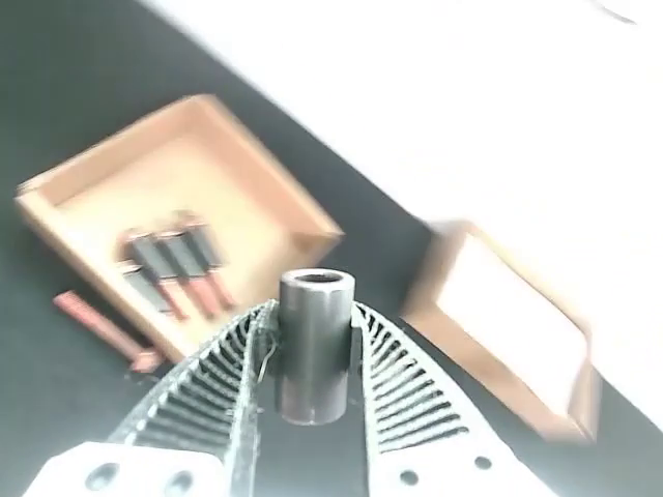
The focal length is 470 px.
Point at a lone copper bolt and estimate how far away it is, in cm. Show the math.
Location: (99, 326)
Opposite edges: (55, 297), (155, 367)
Apparent size = √((155 − 55)² + (367 − 297)²) = 122 px
Physical size ≈ 8.1 cm
Depth = focal length × physical size ÷ apparent size = 470 × 8.1 ÷ 122 = 31.2 cm
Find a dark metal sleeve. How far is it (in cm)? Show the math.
Location: (314, 348)
Opposite edges: (278, 344), (351, 350)
Apparent size = √((351 − 278)² + (350 − 344)²) = 73 px
Physical size ≈ 2.0 cm
Depth = focal length × physical size ÷ apparent size = 470 × 2.0 ÷ 73 = 12.9 cm
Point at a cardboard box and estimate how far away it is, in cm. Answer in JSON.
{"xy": [258, 176], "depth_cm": 39.4}
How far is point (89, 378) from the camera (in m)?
0.31
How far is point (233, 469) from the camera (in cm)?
8.0
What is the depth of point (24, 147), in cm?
34.1
